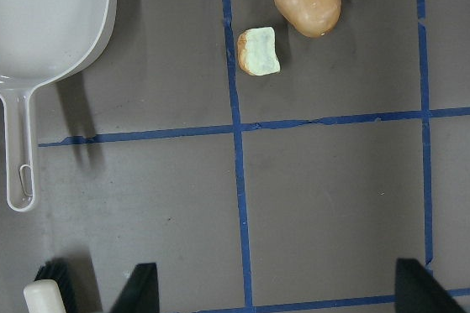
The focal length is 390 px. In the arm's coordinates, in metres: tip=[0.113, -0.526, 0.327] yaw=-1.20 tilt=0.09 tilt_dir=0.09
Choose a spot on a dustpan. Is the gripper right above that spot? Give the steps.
Dustpan: pixel (45, 2)
Going straight down, the gripper lands at: (249, 169)
Error right in the image ≈ -0.238 m
Error up in the image ≈ 0.208 m
Image right, in the arm's axes = (cos(yaw), sin(yaw)) = (cos(-1.20), sin(-1.20)) = (0.362, -0.932)
Image up, in the arm's axes = (-sin(yaw), cos(yaw)) = (0.932, 0.362)
Move = error right · image right + error up · image up = -0.238 · (0.362, -0.932) + 0.208 · (0.932, 0.362) = (0.108, 0.297) m
Target = tip + move = (0.113, -0.526) + (0.108, 0.297) = (0.221, -0.229) m
Distance to move = √(0.108² + 0.297²) = 0.316 m
Lined up (within 0.02 m)? 0.316 ≥ 0.02, so no
